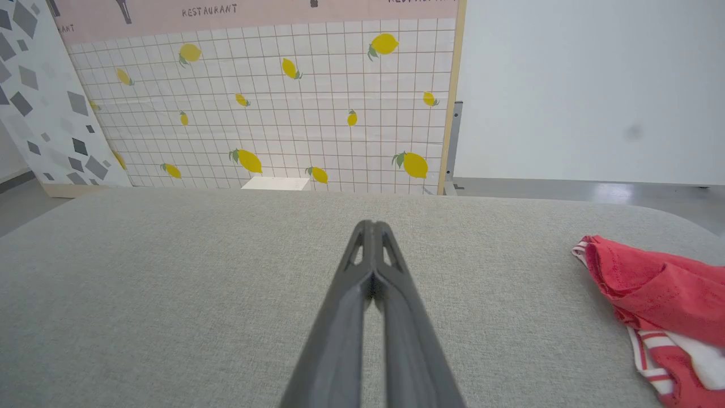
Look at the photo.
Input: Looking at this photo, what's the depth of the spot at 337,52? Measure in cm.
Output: 79.3 centimeters
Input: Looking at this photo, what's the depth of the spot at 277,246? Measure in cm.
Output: 32.8 centimeters
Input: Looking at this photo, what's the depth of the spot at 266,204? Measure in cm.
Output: 42.4 centimeters
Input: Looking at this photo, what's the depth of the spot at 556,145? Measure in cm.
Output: 97.1 centimeters
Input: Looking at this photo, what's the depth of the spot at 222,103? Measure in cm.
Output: 91.8 centimeters
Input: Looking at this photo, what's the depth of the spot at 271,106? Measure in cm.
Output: 90.0 centimeters
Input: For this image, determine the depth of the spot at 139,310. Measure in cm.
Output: 25.5 centimeters
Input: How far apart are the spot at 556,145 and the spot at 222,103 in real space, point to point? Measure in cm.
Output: 114.9 centimeters
